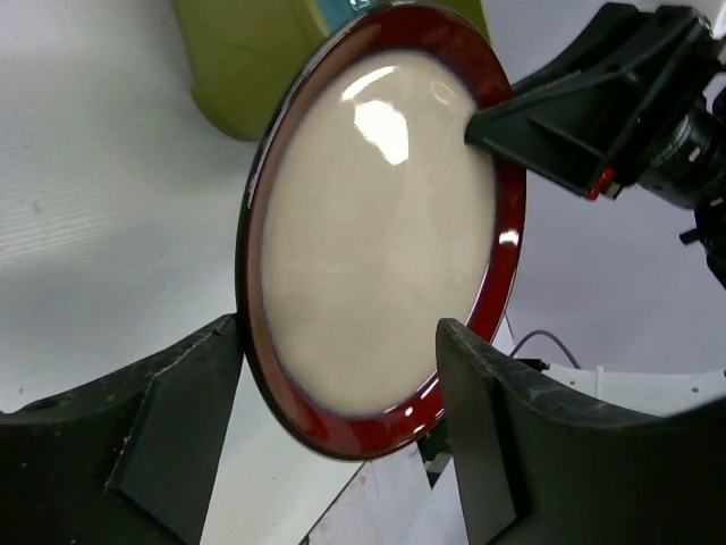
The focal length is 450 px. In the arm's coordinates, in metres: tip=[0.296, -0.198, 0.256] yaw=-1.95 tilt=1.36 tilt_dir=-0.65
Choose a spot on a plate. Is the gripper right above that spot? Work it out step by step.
Plate: pixel (381, 226)
Spot straight below the gripper: (276, 338)
Error right in the image ≈ 0.043 m
Error up in the image ≈ 0.058 m
Image right, in the arm's axes = (cos(yaw), sin(yaw)) = (cos(-1.95), sin(-1.95)) = (-0.370, -0.929)
Image up, in the arm's axes = (-sin(yaw), cos(yaw)) = (0.929, -0.370)
Move = error right × image right + error up × image up = 0.043 × (-0.370, -0.929) + 0.058 × (0.929, -0.370) = (0.038, -0.061) m
New position = tip + move = (0.296, -0.198) + (0.038, -0.061) = (0.334, -0.259) m
Distance to move = √(0.038² + (-0.061)²) = 0.072 m
Lined up (within 0.02 m)? 0.072 ≥ 0.02, so no
